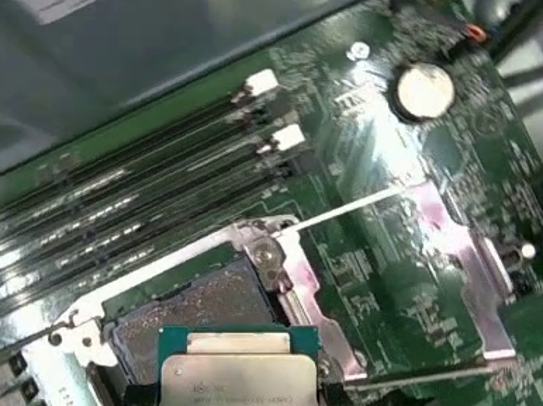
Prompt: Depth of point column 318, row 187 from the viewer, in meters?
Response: It's about 0.208 m away.

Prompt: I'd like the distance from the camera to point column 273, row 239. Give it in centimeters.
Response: Approximately 19.8 cm.

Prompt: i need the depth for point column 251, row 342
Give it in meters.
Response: It's about 0.157 m away.

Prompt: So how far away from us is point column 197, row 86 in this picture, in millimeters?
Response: Roughly 199 mm from the viewpoint.

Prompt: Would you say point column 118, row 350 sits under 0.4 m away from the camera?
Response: yes

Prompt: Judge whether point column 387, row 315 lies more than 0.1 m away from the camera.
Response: yes

